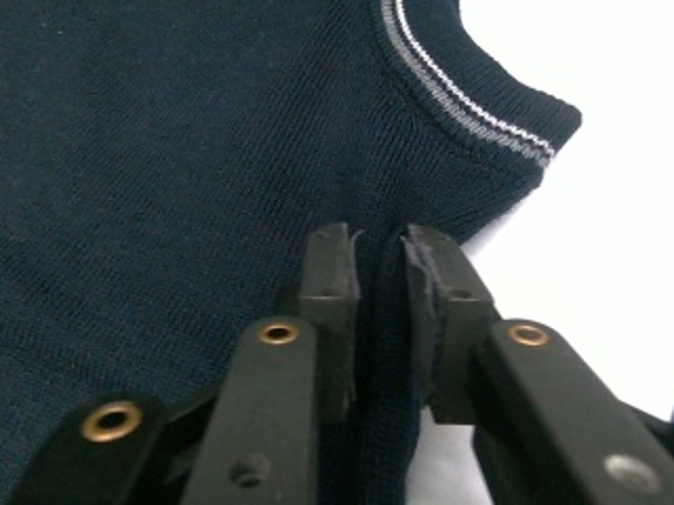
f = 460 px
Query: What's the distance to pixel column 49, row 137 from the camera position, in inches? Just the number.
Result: 6.6
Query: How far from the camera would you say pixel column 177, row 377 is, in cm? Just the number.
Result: 12.9
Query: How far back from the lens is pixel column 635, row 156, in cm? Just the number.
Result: 14.7
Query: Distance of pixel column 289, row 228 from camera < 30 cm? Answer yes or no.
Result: yes
